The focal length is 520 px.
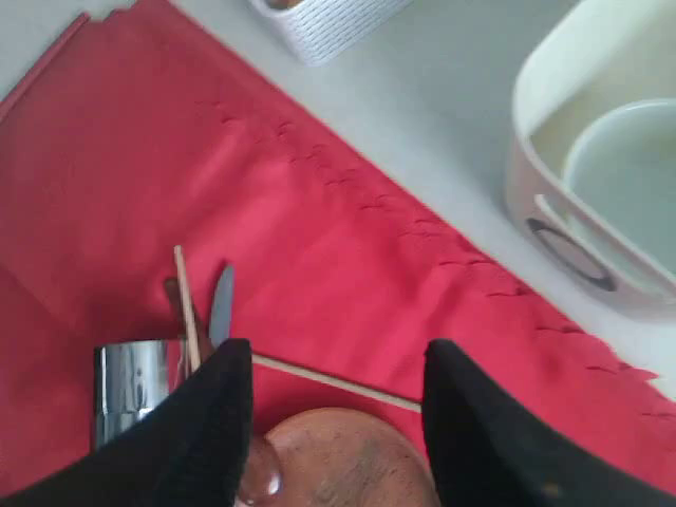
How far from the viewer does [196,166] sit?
0.443 m

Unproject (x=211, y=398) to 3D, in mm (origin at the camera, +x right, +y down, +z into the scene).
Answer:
(-21, 28, 88)

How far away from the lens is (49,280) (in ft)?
1.452

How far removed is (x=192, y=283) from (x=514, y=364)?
0.250 metres

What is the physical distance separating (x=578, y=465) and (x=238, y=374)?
60mm

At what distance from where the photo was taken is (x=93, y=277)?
436 millimetres

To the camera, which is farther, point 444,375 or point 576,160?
point 576,160

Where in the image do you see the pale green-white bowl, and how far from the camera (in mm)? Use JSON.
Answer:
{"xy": [628, 190], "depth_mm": 372}

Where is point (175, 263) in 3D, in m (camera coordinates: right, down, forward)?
(-0.130, 0.025, 0.424)

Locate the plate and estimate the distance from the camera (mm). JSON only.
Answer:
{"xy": [349, 465], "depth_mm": 358}

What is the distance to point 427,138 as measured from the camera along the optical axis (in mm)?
419

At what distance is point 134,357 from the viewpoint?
355 mm

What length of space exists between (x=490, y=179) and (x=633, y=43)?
0.143m

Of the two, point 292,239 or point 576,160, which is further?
point 292,239

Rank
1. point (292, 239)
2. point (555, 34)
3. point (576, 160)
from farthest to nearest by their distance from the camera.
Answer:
point (292, 239), point (576, 160), point (555, 34)

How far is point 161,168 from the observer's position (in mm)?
450

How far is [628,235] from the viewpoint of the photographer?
14.38 inches

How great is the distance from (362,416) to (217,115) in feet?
0.897

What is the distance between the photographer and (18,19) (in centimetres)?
52.8
